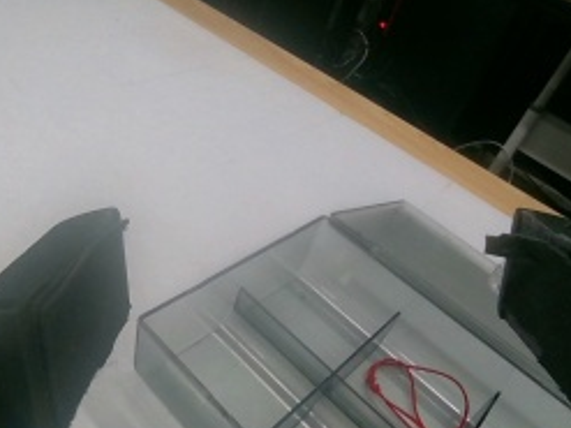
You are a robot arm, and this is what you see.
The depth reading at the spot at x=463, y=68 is 157.6 cm.
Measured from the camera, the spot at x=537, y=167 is 165.6 cm away.
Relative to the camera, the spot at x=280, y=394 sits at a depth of 23.2 cm.
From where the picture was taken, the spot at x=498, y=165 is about 161.6 cm away.
